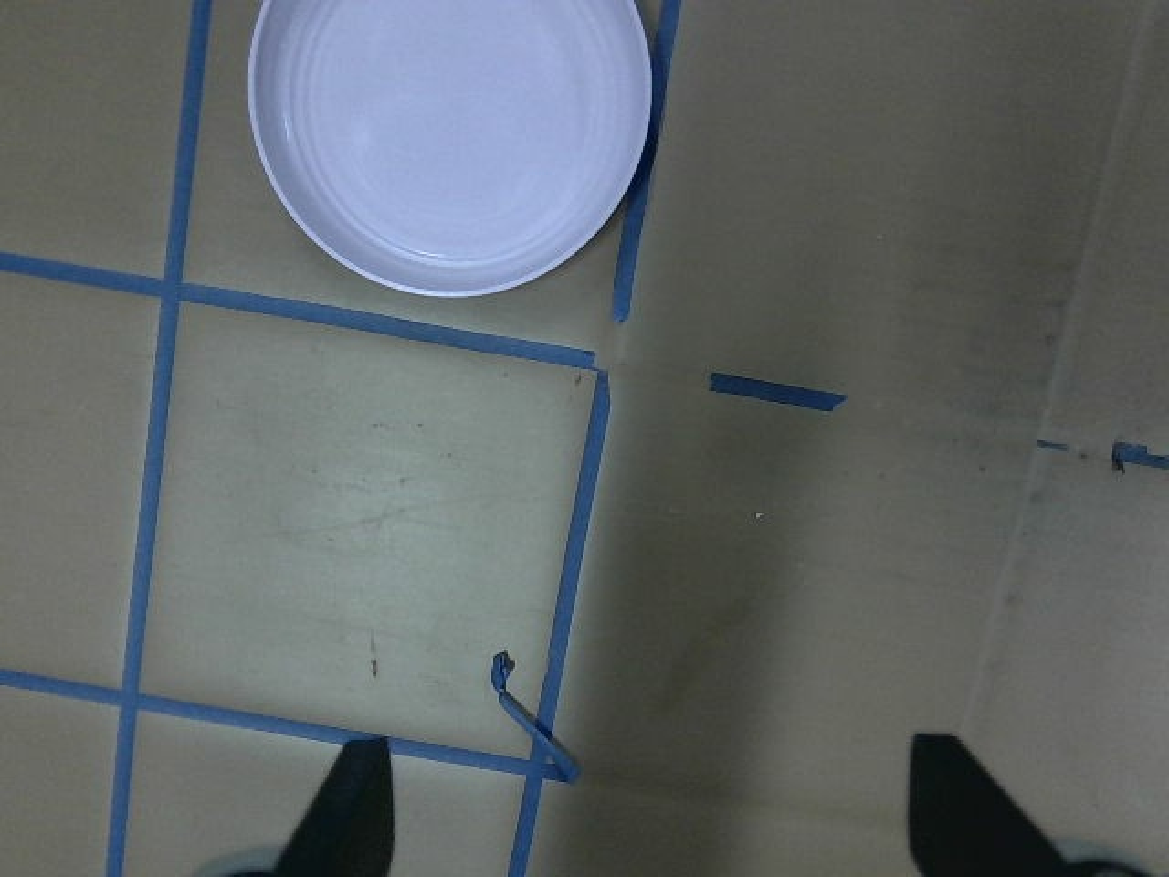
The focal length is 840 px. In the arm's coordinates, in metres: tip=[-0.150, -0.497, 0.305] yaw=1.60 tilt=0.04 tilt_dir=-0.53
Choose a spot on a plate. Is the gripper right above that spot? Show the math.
Plate: at (452, 145)
Spot straight below the gripper: (622, 468)
Offset right in the picture: about -0.088 m
Offset up in the picture: about 0.174 m
Picture right, in the arm's axes = (cos(yaw), sin(yaw)) = (cos(1.60), sin(1.60)) = (-0.029, 1.000)
Picture up, in the arm's axes = (-sin(yaw), cos(yaw)) = (-1.000, -0.029)
Move = offset right * picture right + offset up * picture up = -0.088 * (-0.029, 1.000) + 0.174 * (-1.000, -0.029) = (-0.171, -0.093) m
Goal = tip + move = (-0.150, -0.497) + (-0.171, -0.093) = (-0.321, -0.590) m
Length of the move = sqrt((-0.171)^2 + (-0.093)^2) = 0.195 m
Lined up (within 0.02 m)? 0.195 >= 0.02, so no
